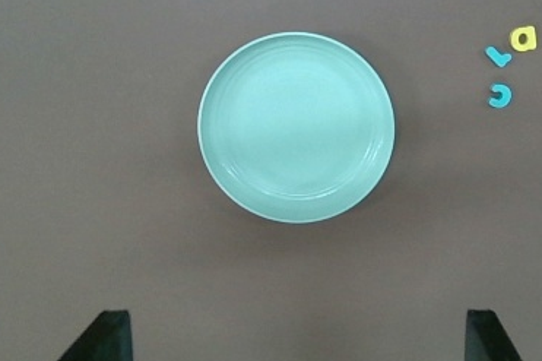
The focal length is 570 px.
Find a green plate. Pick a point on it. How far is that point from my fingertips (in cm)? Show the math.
Where the fingertips would meet: at (300, 322), depth ≈ 16.4 cm
Green plate: at (297, 127), depth ≈ 59.2 cm
Ahead = object depth − fingertip depth = 59.2 − 16.4 = 42.8 cm
Right of the fingertips ≈ -3.0 cm
Down from the fingertips ≈ -4.2 cm
Total distance = √(ahead² + right² + down²) = √(42.8² + (-3.0)² + (-4.2)²) = 43.1 cm
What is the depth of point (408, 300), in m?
0.642
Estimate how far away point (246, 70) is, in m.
0.576
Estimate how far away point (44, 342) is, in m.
0.647
